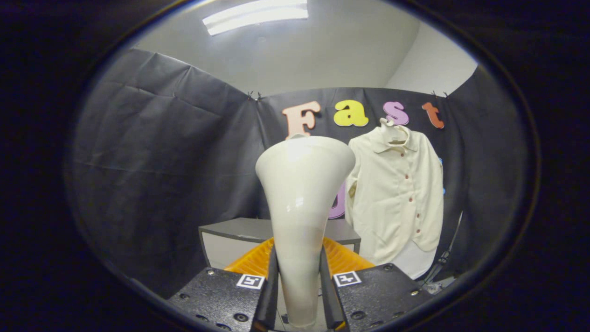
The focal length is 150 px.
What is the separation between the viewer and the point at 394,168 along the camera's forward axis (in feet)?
1.510

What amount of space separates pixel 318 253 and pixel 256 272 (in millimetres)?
50

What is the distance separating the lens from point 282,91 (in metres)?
1.168

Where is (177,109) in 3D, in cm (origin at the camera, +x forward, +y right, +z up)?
(47.3, -51.0, 28.7)

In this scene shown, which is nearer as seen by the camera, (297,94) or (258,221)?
(258,221)

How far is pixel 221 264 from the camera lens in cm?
37.2

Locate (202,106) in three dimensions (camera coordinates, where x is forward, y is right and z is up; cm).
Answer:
(60.6, -46.3, 34.5)

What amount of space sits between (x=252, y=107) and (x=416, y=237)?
1251 mm

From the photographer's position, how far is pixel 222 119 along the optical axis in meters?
0.743

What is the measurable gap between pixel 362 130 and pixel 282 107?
55.0cm

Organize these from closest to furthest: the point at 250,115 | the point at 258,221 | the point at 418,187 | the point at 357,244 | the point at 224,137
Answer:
the point at 357,244 → the point at 418,187 → the point at 258,221 → the point at 224,137 → the point at 250,115

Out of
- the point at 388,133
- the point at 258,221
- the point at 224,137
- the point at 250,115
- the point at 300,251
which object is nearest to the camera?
the point at 300,251

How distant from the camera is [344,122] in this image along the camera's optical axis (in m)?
0.869

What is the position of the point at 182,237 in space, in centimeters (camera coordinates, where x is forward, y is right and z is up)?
(45.0, -49.2, -34.3)

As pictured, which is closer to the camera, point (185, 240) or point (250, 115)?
point (185, 240)

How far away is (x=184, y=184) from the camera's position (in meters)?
0.526

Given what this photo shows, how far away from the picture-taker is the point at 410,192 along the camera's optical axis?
414 mm

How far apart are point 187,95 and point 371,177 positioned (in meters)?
0.877

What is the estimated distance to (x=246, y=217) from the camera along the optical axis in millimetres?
733

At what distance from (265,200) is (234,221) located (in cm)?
25.7

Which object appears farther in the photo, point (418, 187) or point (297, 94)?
point (297, 94)

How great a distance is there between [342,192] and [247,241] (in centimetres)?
60.3

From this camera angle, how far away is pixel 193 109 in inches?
21.91
